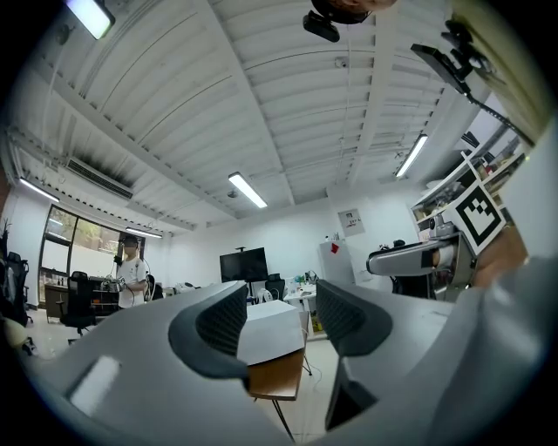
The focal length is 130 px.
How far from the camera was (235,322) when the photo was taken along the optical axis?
0.227ft

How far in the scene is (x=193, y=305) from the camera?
0.166 feet

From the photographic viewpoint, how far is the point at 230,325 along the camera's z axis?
0.065 metres

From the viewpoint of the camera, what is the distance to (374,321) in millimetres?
40

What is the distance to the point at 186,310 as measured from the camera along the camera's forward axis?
0.046 m

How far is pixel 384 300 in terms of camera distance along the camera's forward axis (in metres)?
0.048

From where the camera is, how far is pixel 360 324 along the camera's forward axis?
0.149ft

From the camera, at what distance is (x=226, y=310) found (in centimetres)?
6.2

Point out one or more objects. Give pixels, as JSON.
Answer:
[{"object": "microwave", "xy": [270, 329]}]
